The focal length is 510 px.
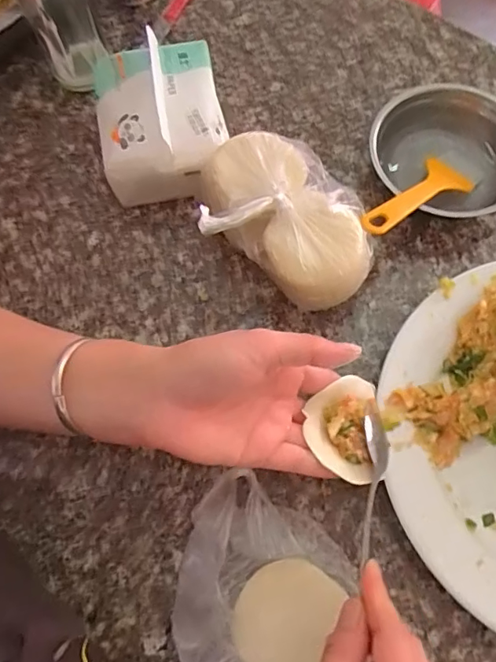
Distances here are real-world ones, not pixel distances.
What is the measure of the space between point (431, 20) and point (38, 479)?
518mm

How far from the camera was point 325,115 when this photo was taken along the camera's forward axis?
17.55 inches

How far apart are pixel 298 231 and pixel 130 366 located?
0.462 ft

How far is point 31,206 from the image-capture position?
0.43 m

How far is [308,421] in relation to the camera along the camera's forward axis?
315mm

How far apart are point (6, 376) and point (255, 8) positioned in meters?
0.42

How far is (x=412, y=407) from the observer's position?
33.1 centimetres

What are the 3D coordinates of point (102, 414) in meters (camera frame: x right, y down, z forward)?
(-0.075, 0.043, 0.272)

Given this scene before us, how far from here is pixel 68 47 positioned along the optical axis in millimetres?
465

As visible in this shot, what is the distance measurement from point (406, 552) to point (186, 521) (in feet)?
0.47

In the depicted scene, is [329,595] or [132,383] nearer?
[132,383]

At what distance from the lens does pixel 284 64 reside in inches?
18.39

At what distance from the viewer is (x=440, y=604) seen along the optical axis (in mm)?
318

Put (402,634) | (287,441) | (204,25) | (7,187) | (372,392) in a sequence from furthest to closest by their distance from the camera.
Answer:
(204,25) > (7,187) > (372,392) > (287,441) > (402,634)

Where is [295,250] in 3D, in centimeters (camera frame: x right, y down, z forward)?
(3.1, -5.3, 32.9)

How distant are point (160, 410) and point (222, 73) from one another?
0.35m

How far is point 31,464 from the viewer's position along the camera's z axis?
36.3 centimetres

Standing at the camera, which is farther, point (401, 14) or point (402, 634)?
point (401, 14)

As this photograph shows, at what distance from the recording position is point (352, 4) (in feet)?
1.59

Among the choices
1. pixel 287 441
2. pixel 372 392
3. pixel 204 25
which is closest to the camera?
pixel 287 441

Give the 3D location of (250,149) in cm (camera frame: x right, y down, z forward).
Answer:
(0.2, -12.8, 35.4)

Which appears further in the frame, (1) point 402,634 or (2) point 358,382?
(2) point 358,382

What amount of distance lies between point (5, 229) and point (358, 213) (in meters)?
0.29
